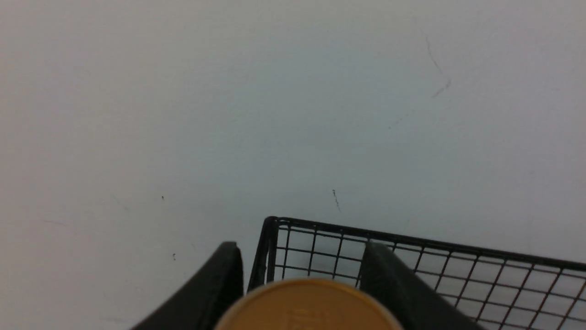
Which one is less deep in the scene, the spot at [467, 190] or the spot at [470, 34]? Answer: the spot at [470, 34]
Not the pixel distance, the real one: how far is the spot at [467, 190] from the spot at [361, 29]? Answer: 0.098m
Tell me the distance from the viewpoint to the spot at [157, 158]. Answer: 0.227m
